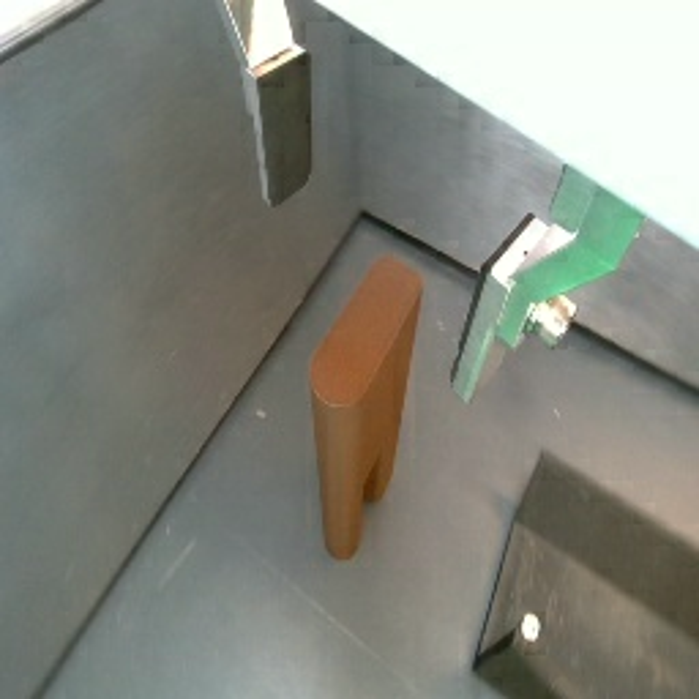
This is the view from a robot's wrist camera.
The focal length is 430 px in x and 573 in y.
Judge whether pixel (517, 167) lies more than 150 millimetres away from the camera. Yes.
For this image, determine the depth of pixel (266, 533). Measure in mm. 289 millimetres.
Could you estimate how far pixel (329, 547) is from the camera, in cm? 27.5 centimetres.
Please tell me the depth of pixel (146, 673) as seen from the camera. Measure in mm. 252 millimetres.
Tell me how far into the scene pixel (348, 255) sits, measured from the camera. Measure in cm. 40.5 centimetres.
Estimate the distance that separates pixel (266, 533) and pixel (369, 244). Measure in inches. 8.8 inches.
